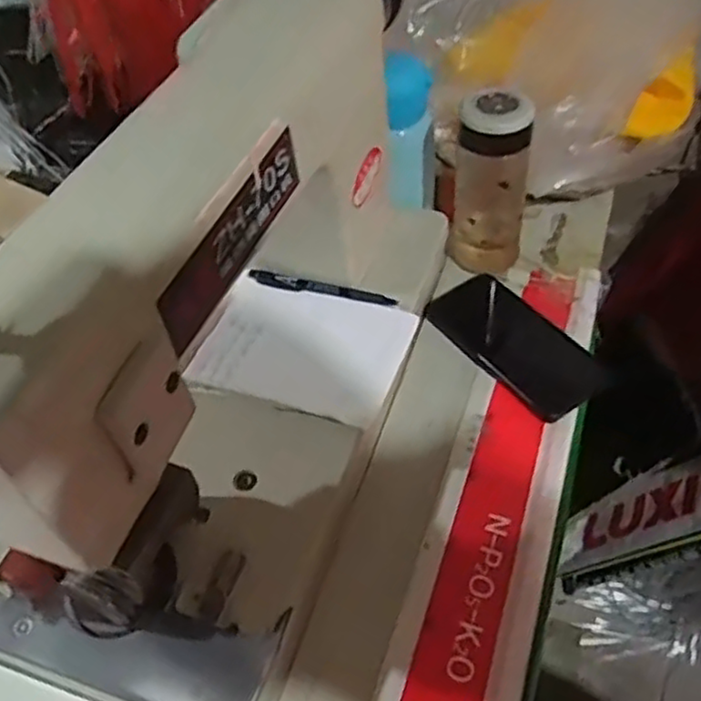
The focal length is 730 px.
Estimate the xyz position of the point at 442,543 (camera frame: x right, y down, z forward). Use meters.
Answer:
(0.069, 0.144, 0.544)

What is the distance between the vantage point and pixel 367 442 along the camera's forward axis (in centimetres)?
54.8

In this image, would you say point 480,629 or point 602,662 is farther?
point 602,662

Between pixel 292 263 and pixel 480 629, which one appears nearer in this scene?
pixel 480 629

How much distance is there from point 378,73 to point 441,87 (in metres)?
0.170

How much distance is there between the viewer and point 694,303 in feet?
3.448

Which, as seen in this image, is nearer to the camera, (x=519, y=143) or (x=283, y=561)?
(x=283, y=561)

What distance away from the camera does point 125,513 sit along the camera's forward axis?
0.383m

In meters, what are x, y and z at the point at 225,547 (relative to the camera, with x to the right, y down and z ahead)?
(-0.085, 0.134, 0.495)

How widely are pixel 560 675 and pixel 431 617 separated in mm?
714

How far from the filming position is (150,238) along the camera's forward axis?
1.500ft

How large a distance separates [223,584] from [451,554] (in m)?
0.169

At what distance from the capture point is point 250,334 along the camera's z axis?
1.971 ft

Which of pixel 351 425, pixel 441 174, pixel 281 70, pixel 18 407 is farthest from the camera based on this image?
pixel 441 174

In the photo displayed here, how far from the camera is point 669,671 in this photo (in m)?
1.080

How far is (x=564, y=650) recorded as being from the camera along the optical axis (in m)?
1.120

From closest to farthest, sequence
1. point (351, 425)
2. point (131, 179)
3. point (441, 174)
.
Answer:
point (131, 179)
point (351, 425)
point (441, 174)

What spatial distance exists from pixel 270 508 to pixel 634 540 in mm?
706

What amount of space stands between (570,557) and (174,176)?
890 millimetres

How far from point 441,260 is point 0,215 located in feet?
2.981

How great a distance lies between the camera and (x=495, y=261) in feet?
2.317

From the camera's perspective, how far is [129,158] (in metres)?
0.464

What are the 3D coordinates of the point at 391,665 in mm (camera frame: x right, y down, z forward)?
(28, 211, 488)
